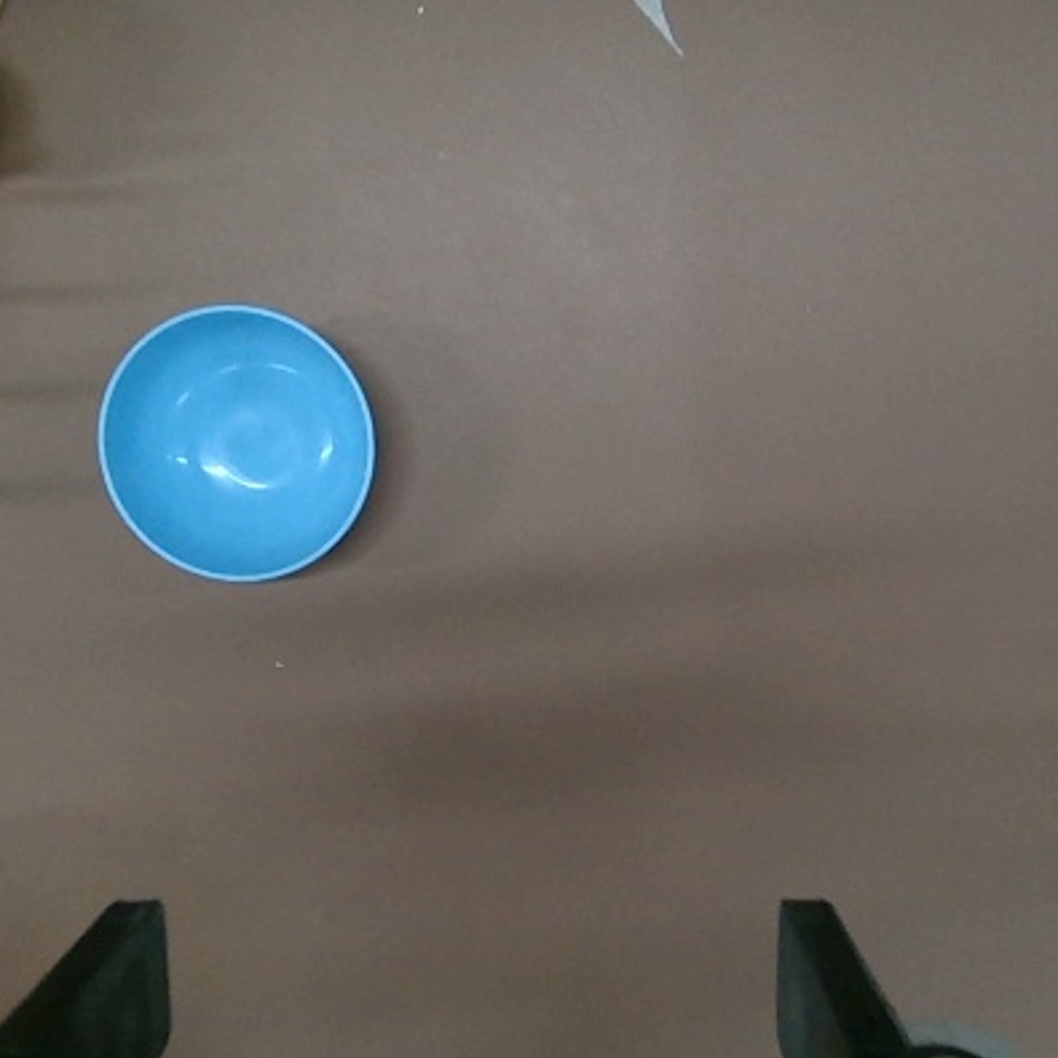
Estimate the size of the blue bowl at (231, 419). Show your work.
True size ≈ 13.7 cm
Edge pixels: (237, 306), (237, 579)
Size in the image = 579 − 306 = 273 px
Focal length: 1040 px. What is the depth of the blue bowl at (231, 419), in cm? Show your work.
Distance = focal length × true size / size in the image = 1040 × 13.7 / 273 = 52.2 cm
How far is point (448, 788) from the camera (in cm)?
58.3
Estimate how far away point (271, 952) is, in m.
0.597
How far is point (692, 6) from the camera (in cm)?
52.5
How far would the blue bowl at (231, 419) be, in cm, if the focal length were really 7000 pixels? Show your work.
Distance = focal length × true size / size in the image = 7000 × 13.7 / 273 = 351.3 cm
